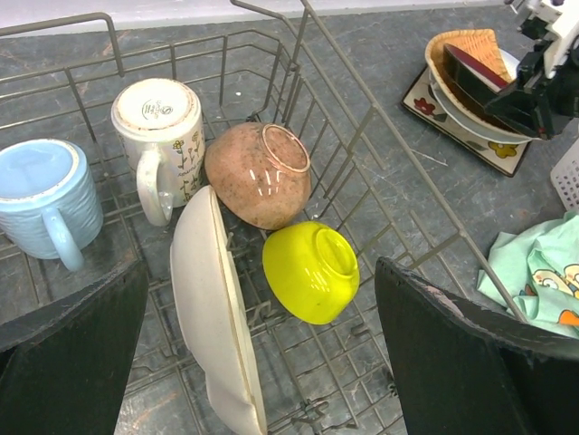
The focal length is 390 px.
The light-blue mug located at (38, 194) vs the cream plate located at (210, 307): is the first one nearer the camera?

no

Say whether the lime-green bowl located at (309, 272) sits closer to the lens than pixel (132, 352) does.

no

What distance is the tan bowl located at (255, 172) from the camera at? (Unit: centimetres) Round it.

39 centimetres, roughly.

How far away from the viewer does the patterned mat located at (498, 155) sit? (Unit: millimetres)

641 millimetres from the camera.

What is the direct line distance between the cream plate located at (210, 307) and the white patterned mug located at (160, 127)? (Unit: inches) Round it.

Looks like 8 inches.

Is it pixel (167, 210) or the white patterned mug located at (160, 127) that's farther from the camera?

I think pixel (167, 210).

